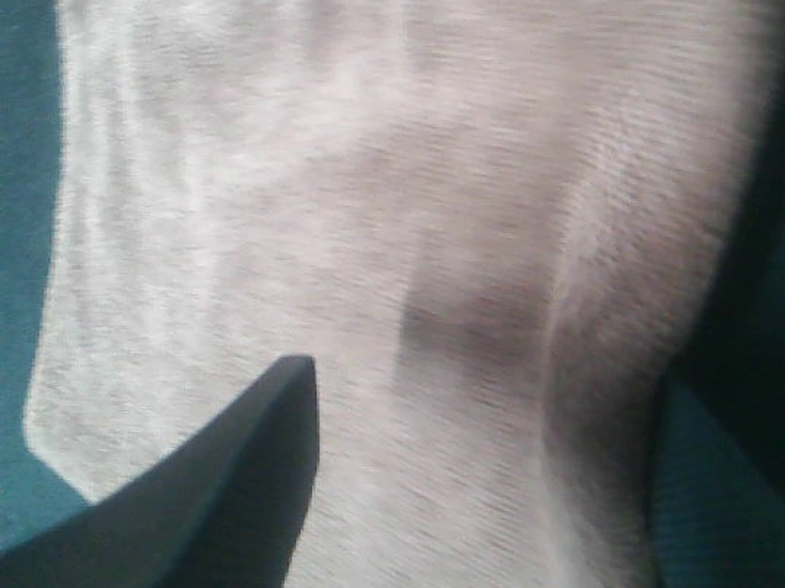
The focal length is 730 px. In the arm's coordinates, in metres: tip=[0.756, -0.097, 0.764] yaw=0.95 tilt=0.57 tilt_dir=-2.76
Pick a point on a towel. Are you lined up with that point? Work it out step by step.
Towel: at (409, 183)
Going straight down, the gripper lands at: (485, 394)
Error right in the image ~ -0.016 m
Error up in the image ~ 0.036 m
Image right, in the arm's axes = (cos(yaw), sin(yaw)) = (cos(0.95), sin(0.95)) = (0.582, 0.813)
Image up, in the arm's axes = (-sin(yaw), cos(yaw)) = (-0.813, 0.582)
Move = error right * image right + error up * image up = -0.016 * (0.582, 0.813) + 0.036 * (-0.813, 0.582) = (-0.039, 0.008) m
New position = tip + move = (0.756, -0.097) + (-0.039, 0.008) = (0.717, -0.089) m
Length of the move = sqrt((-0.039)**2 + 0.008**2) = 0.040 m
Lined up (within 0.02 m)? 0.040 >= 0.02, so no
